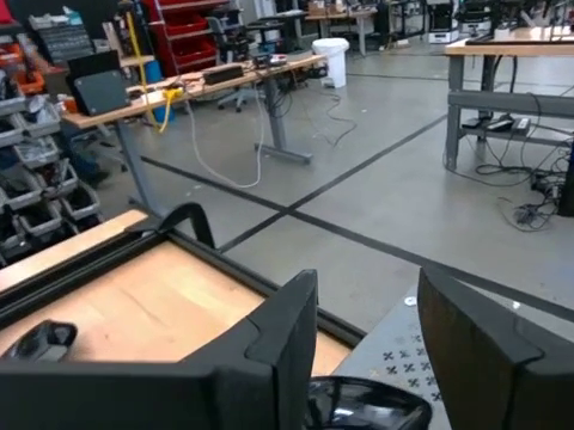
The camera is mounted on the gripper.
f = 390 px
> I want the depth gap: how far behind the black plate seen at (x=354, y=405) is point (x=105, y=109), in m? Round it. Reply in plain English.
I'd say 2.1 meters.
> Point (x=447, y=226) — depth, in m? Round it. Reply in plain English.
Its depth is about 2.1 meters.
> Figure out whether point (x=217, y=303) or point (x=543, y=45) is nearer the camera. Reply in plain English.
Point (x=217, y=303) is closer to the camera.
> which one closer to camera, point (x=291, y=245) or point (x=272, y=344)? Reply in plain English.
Going with point (x=272, y=344).
> What's the depth of point (x=262, y=212) in this frame, in m? Round it. Reply in plain English.
Around 2.6 meters.
